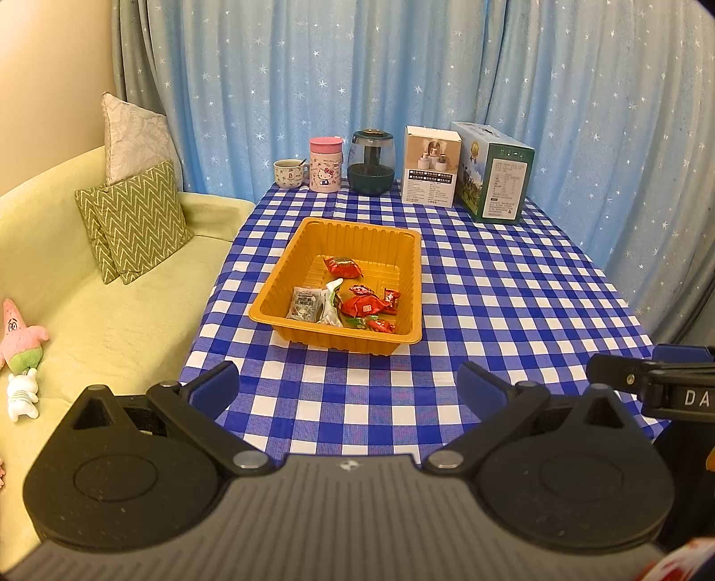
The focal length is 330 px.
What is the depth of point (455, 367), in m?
0.427
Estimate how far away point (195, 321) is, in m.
0.944
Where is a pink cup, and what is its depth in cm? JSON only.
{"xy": [326, 150], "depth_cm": 81.2}
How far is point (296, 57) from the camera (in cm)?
94.1
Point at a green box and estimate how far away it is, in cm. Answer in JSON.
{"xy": [495, 164], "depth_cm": 67.0}
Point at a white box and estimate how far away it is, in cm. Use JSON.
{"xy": [430, 150], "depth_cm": 74.7}
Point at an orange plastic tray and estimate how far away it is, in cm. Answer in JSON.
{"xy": [388, 255], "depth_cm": 60.4}
